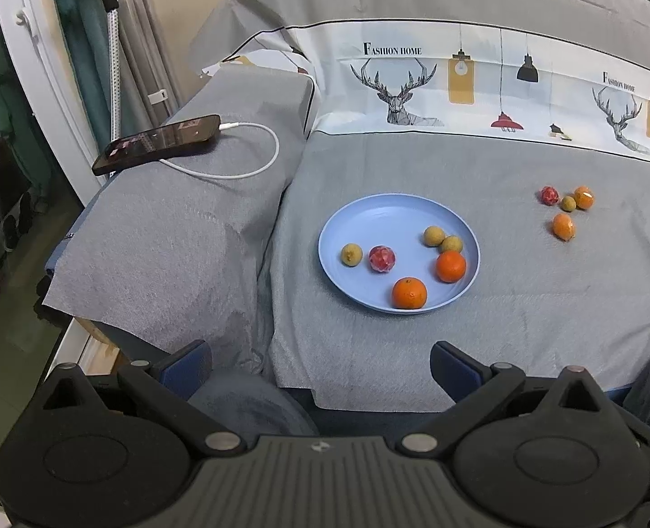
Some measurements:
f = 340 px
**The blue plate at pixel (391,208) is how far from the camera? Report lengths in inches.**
~18.0 in

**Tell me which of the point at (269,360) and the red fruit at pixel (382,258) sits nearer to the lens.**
the point at (269,360)

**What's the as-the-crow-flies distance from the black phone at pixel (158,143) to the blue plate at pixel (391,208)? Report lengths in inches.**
~12.5 in

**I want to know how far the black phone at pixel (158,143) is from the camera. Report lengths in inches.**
~13.1 in

